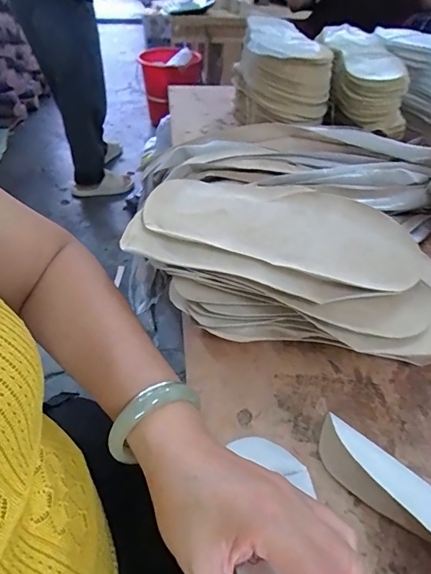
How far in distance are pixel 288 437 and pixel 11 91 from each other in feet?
8.24

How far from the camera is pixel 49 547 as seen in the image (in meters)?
0.26

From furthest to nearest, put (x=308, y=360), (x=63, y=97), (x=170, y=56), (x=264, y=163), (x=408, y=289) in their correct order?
(x=170, y=56) > (x=63, y=97) > (x=264, y=163) > (x=308, y=360) > (x=408, y=289)

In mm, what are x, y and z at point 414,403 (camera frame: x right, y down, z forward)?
(168, 98, 354)

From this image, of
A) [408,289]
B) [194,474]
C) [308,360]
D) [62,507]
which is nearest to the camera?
[194,474]

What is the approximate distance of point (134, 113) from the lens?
105.02 inches

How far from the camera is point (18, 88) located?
2.29 metres

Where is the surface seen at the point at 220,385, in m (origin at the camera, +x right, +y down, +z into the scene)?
(0.004, 0.084, 0.360)

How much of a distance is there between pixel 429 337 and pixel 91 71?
1524 millimetres

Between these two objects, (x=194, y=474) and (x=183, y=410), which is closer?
(x=194, y=474)

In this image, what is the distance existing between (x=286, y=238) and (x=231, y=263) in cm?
5.7

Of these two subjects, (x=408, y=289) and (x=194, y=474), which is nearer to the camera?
(x=194, y=474)

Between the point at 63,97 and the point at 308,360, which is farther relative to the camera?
the point at 63,97

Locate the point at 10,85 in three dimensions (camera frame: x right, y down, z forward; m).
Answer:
(-1.105, -1.087, 2.261)

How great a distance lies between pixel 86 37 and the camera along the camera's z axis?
1.41 m

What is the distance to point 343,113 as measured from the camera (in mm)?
619

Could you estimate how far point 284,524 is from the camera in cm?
21.7

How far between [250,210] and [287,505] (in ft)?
0.82

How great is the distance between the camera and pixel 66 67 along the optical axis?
150.3 cm

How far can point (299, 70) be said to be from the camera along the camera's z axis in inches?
21.84

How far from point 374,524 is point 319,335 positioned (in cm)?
15.2

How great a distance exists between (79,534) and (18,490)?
0.08 meters

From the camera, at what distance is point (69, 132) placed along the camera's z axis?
66.45 inches
